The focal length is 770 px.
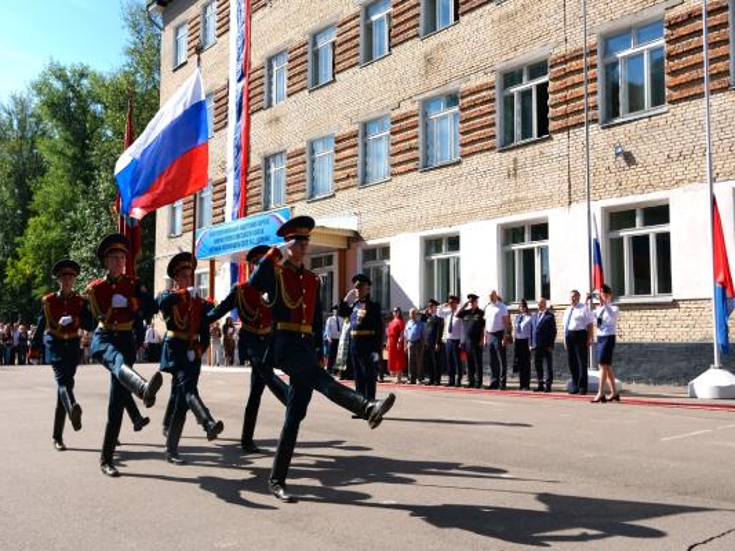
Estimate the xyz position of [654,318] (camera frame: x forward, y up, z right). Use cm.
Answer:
(1518, -86, 565)

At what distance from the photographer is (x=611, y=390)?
42.0 ft

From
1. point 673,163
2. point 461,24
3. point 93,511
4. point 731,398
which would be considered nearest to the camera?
point 93,511

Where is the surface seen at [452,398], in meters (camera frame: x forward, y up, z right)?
(13.48, -2.15, 1.49)

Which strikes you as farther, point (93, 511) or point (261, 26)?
point (261, 26)

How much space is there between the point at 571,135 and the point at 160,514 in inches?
546

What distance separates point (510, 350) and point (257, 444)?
33.2ft

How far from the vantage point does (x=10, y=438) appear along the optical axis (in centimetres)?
923

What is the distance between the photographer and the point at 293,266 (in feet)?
20.7

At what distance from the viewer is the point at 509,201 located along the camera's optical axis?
60.1 feet

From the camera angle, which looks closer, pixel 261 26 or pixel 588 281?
pixel 588 281

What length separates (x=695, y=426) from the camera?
9245mm

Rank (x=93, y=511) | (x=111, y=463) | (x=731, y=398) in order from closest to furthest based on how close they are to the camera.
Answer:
(x=93, y=511) → (x=111, y=463) → (x=731, y=398)

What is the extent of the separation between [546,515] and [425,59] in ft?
57.7

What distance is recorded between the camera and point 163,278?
34.6m

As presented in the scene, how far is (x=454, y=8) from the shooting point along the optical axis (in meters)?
20.5

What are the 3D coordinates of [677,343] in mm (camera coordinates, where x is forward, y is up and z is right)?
(14594, -1294, 5880)

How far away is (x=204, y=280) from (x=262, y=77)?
902 cm

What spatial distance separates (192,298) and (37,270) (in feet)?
150

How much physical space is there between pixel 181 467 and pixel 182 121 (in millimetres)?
7898

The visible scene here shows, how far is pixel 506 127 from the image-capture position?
751 inches

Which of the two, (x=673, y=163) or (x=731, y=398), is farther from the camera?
(x=673, y=163)

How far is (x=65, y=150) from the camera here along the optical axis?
159 feet
